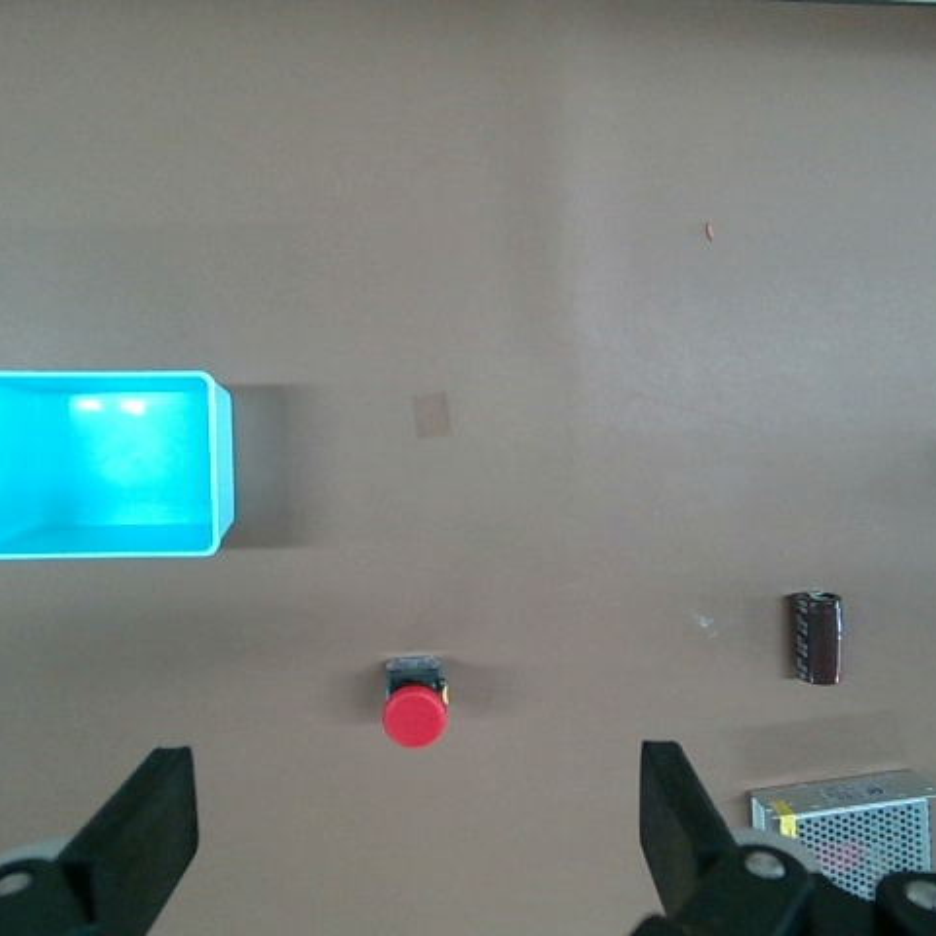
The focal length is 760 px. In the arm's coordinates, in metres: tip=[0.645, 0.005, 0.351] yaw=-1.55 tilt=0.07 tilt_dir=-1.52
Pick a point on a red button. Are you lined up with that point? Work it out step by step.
Red button: pixel (414, 716)
Where the gripper would land: (421, 522)
Error right in the picture ≈ -0.008 m
Error up in the picture ≈ -0.107 m
Picture right, in the arm's axes = (cos(yaw), sin(yaw)) = (cos(-1.55), sin(-1.55)) = (0.021, -1.000)
Picture up, in the arm's axes = (-sin(yaw), cos(yaw)) = (1.000, 0.021)
Move = error right * picture right + error up * picture up = -0.008 * (0.021, -1.000) + (-0.107) * (1.000, 0.021) = (-0.107, 0.006) m
Target = tip + move = (0.645, 0.005) + (-0.107, 0.006) = (0.538, 0.011) m
Distance to move = sqrt((-0.107)^2 + 0.006^2) = 0.107 m
Lined up (within 0.02 m)? 0.107 >= 0.02, so no
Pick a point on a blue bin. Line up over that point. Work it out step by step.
Blue bin: pixel (84, 467)
Where the gripper would land: (421, 522)
Error right in the picture ≈ -0.223 m
Error up in the picture ≈ 0.045 m
Picture right, in the arm's axes = (cos(yaw), sin(yaw)) = (cos(-1.55), sin(-1.55)) = (0.021, -1.000)
Picture up, in the arm's axes = (-sin(yaw), cos(yaw)) = (1.000, 0.021)
Move = error right * picture right + error up * picture up = -0.223 * (0.021, -1.000) + 0.045 * (1.000, 0.021) = (0.040, 0.224) m
Target = tip + move = (0.645, 0.005) + (0.040, 0.224) = (0.685, 0.229) m
Distance to move = sqrt(0.040^2 + 0.224^2) = 0.228 m
Already lined up (within 0.02 m)? 0.228 >= 0.02, so no
